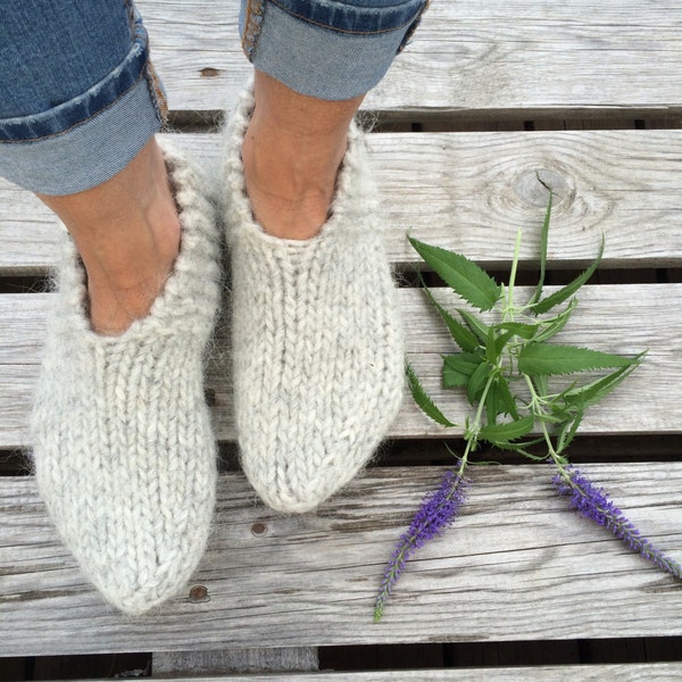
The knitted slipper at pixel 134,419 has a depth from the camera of 553 mm.
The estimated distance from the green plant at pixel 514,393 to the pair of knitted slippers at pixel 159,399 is 212 mm.
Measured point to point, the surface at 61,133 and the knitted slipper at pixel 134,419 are 186 mm apart.
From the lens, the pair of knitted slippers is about 557 mm away.
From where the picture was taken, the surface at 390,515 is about 615 mm away.
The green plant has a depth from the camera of 625 mm.
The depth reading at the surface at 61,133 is 415 mm.
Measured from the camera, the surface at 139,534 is 548 mm away.
